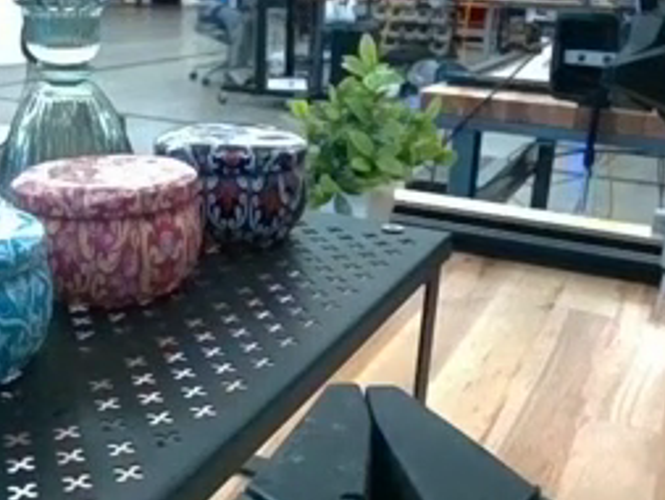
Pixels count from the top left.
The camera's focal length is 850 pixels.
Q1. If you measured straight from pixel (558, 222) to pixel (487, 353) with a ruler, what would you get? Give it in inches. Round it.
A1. About 12 in, straight-line.

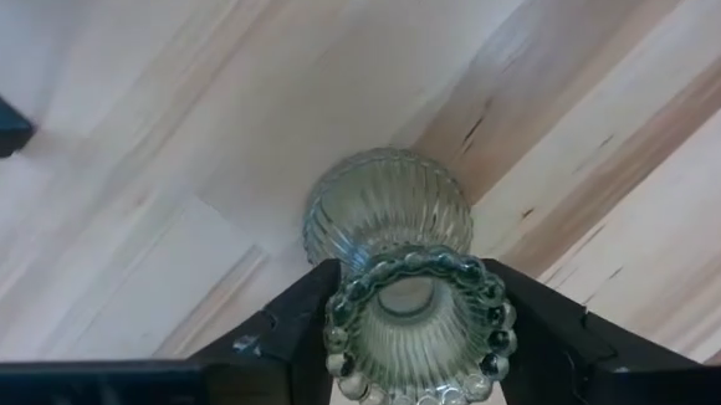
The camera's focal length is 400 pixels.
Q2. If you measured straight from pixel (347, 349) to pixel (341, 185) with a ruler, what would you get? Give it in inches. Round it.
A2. About 3 in, straight-line.

